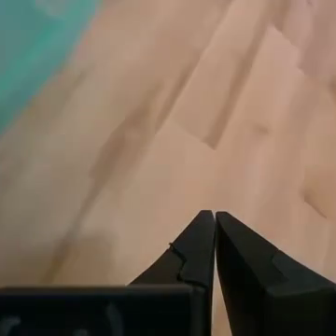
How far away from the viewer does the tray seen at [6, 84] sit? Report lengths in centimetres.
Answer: 16.7 cm.
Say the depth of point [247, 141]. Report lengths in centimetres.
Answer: 23.3 cm.
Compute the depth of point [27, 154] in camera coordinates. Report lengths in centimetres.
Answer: 16.3 cm.
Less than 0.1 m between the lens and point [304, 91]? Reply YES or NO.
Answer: NO.
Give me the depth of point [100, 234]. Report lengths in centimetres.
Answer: 16.9 cm.
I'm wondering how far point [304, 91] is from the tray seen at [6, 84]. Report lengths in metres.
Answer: 0.245 m.
